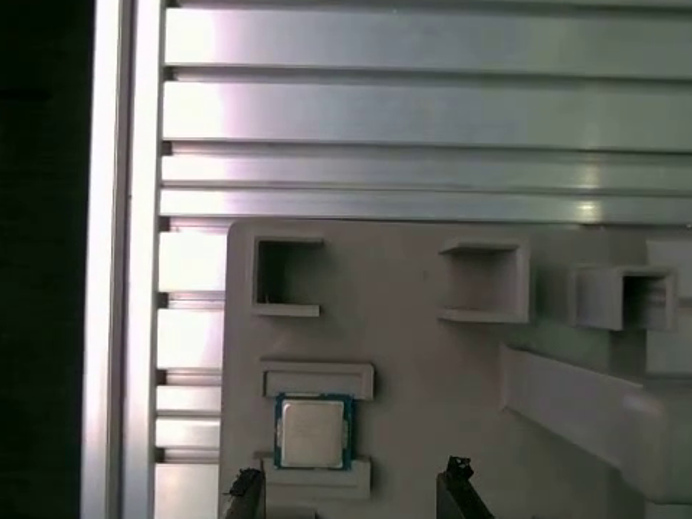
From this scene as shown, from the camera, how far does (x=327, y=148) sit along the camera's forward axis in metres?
0.306

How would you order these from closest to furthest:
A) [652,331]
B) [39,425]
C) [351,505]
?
[351,505]
[652,331]
[39,425]

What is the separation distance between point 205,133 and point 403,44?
11.6 centimetres

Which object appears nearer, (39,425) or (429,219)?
(429,219)

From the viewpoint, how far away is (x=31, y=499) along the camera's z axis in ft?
3.641

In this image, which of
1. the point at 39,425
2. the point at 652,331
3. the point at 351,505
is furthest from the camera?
the point at 39,425

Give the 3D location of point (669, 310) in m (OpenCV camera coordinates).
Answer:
(0.147, 0.023, 0.266)

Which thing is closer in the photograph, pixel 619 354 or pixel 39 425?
pixel 619 354

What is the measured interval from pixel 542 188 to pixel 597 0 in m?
0.108

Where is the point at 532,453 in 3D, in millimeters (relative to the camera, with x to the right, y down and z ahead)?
(96, 100, 297)

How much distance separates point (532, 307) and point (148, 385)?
20.3cm

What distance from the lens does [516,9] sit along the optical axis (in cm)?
31.5

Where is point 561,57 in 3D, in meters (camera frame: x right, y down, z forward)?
(0.116, -0.109, 0.314)

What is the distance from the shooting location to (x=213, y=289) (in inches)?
11.74

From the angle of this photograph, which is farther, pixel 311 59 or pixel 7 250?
pixel 7 250

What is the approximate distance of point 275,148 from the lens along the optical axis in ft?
0.999

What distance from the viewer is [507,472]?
29.5 centimetres

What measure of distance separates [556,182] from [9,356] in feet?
3.802

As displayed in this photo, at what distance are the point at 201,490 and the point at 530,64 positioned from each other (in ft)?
0.937

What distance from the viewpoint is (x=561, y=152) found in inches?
12.32

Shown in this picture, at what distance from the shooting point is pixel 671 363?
31.1 cm

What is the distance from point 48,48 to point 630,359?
4.073 ft

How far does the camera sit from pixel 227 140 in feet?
0.990
